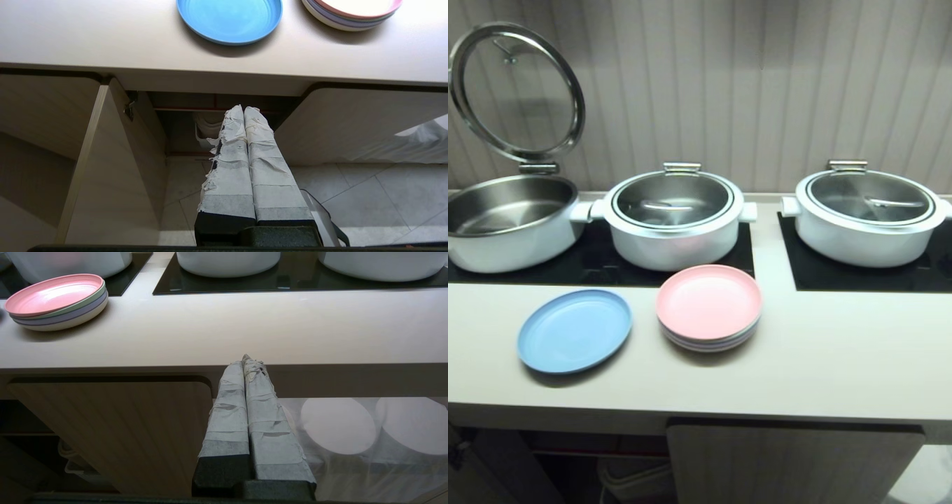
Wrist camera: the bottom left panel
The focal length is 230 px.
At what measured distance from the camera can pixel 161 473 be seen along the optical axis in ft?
2.258

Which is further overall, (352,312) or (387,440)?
(387,440)

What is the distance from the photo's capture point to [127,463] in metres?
0.651

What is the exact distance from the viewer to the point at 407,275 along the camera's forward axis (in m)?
0.536

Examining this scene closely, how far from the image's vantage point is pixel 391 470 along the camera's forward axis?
682 millimetres

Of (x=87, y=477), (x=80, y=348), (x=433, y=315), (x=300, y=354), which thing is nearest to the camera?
(x=300, y=354)

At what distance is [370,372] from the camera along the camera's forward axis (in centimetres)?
38.2

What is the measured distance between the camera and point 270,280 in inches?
23.58

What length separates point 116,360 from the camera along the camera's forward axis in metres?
0.398

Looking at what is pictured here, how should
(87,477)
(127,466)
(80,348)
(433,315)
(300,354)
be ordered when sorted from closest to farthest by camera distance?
(300,354) → (80,348) → (433,315) → (127,466) → (87,477)

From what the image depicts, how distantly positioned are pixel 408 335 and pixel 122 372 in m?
0.528

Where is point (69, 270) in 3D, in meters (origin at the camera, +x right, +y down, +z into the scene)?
(-0.406, -0.281, 0.583)

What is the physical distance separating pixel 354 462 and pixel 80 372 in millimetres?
740

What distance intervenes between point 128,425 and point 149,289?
34.8 centimetres

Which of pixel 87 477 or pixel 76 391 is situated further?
pixel 87 477

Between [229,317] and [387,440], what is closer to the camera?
[229,317]

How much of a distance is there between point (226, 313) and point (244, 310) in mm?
41

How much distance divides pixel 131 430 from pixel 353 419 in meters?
0.665

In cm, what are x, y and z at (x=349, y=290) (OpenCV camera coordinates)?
(30.4, -21.6, 54.8)

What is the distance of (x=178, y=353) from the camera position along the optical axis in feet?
1.321

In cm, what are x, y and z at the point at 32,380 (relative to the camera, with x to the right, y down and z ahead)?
(-36.0, 0.4, 42.0)

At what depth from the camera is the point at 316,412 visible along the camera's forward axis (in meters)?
0.749

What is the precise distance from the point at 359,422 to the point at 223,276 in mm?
611
